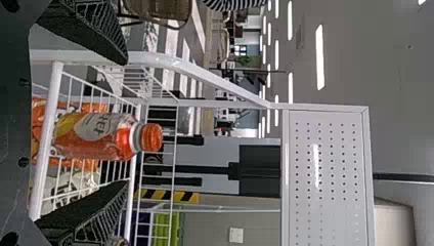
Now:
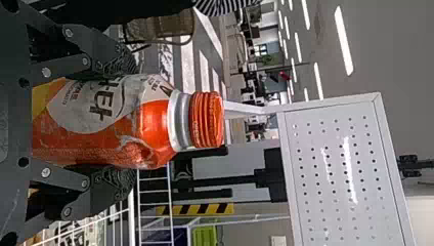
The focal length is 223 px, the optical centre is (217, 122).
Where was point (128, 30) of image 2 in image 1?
[124, 2]
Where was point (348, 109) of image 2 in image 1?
[342, 116]
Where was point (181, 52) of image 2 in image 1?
[166, 37]
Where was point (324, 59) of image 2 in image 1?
[299, 72]
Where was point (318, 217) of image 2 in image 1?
[305, 203]
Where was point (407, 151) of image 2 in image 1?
hidden
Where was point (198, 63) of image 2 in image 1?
[180, 50]
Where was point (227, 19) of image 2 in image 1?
[215, 14]
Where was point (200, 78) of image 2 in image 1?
hidden
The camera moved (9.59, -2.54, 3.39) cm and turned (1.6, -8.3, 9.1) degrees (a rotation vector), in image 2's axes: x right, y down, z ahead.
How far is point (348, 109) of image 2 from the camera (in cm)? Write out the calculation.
In image 1: (342, 116)
Lens distortion: small
Without the rotation = (342, 116) rotated by (-1.6, 8.3, -9.1) degrees = (386, 98)
Disparity in x = 386 - 348 = 38 px
Pixels from centre = 386 - 217 = 169 px
Depth = (focal length · move right - pixels from centre · move ahead) / disparity = (223 · 9.59 - 169 · 3.39) / 38 = (2138.57 - 572.91) / 38 = 1565.66 / 38 = 41.2 cm
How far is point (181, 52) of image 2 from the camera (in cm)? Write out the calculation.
In image 1: (166, 37)
Lens distortion: small
Without the rotation = (166, 37) rotated by (-1.6, 8.3, -9.1) degrees = (188, 52)
Disparity in x = 188 - 181 = 7 px, too small to triangulate
Depth ≈ 352.7 cm
